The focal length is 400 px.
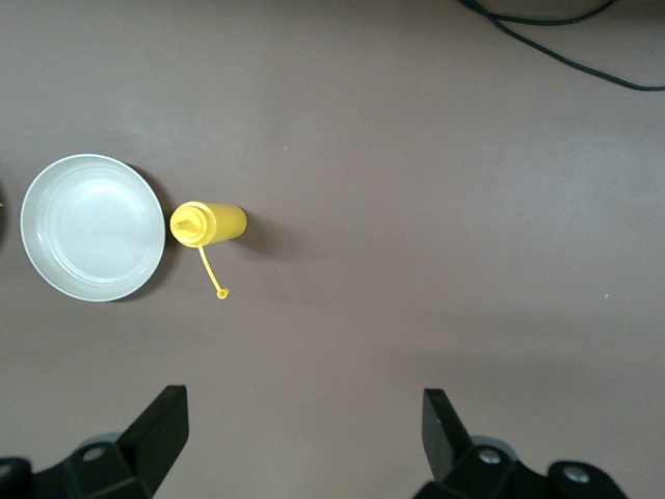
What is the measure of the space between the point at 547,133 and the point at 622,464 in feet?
1.56

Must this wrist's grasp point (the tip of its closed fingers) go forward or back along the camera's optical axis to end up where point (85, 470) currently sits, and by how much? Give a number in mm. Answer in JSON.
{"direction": "back", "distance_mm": 65}

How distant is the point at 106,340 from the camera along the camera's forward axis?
1.936 ft

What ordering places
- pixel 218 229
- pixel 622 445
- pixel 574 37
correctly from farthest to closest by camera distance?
1. pixel 622 445
2. pixel 574 37
3. pixel 218 229

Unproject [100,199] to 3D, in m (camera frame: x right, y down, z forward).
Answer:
(-0.328, -0.073, 0.559)

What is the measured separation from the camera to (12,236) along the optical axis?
578mm

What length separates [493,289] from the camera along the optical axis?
0.55 meters

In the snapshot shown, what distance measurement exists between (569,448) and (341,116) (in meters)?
0.56

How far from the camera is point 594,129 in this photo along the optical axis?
0.52 m

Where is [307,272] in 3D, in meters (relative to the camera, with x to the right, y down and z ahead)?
(-0.039, 0.030, 0.559)

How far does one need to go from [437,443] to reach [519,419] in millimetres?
526

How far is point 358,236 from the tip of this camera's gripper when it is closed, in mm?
396

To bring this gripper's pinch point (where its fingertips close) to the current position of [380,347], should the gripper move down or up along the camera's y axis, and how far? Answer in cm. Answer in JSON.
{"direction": "down", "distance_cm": 7.6}

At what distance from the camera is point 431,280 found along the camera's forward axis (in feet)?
1.80

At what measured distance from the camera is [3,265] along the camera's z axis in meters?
0.58

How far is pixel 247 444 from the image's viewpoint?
1.950 feet

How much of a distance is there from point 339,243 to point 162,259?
0.830ft

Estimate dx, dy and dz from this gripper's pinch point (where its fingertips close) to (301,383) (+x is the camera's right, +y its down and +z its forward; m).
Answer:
(-0.037, 0.130, 0.414)

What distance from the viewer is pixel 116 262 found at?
22.38 inches

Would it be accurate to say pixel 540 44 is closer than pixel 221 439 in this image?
Yes

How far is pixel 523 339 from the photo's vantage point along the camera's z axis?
21.74 inches

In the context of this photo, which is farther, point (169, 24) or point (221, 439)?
point (221, 439)

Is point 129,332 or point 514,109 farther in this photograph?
point 129,332

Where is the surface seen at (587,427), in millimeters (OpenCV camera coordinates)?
(356, 249, 561)

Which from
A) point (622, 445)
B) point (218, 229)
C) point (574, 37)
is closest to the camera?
point (218, 229)

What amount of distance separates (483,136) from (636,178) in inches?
8.14

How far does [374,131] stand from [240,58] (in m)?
0.20
